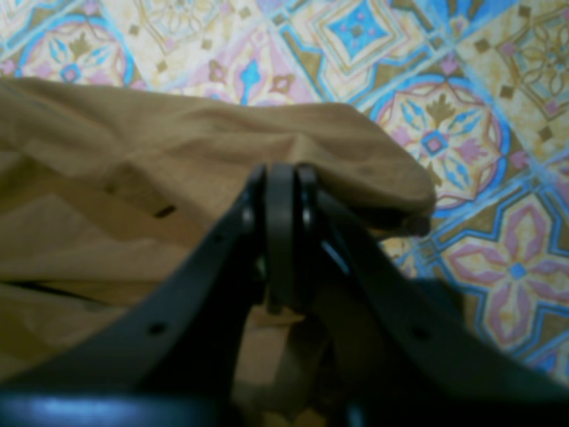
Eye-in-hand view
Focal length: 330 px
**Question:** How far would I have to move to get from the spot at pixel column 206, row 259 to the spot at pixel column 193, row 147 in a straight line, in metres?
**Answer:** 0.099

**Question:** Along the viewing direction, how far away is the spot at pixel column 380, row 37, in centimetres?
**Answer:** 21.1

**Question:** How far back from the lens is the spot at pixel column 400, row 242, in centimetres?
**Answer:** 19.9

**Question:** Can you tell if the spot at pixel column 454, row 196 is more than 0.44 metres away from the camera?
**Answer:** No

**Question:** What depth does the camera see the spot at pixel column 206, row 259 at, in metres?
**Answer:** 0.076

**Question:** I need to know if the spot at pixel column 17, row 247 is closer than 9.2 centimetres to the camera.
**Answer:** No

